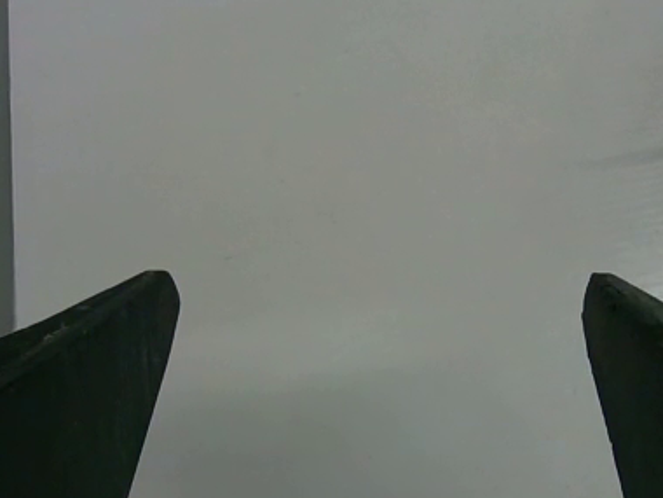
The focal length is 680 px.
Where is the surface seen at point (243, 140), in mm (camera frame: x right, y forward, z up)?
(-47, 373, 59)

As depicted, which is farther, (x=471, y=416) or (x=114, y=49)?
(x=114, y=49)

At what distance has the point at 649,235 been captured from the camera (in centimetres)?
30.2

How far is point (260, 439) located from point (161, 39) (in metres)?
0.230

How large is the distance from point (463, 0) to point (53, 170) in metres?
0.250

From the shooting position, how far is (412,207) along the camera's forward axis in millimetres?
339

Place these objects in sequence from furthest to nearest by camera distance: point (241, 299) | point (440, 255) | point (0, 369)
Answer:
point (241, 299)
point (440, 255)
point (0, 369)

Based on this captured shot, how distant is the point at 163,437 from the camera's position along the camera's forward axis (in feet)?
1.170

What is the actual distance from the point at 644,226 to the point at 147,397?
24.7 centimetres

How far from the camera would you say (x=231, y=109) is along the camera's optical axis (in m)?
0.378

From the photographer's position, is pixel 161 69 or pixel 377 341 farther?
pixel 161 69

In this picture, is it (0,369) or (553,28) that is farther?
(553,28)

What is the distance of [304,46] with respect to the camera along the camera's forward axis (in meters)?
0.372

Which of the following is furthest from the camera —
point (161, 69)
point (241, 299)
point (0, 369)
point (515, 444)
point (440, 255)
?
point (161, 69)

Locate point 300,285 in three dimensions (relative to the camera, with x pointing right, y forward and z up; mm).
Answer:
(-15, 349, -18)

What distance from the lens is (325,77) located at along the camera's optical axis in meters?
0.365

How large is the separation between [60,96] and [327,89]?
0.540 feet

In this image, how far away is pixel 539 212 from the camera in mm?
319

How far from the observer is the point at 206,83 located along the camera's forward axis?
0.386 meters

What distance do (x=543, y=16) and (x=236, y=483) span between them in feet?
0.912

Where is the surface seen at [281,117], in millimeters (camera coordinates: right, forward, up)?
(-26, 368, 70)

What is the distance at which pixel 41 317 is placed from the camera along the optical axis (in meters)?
0.390

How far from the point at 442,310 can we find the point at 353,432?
0.234ft
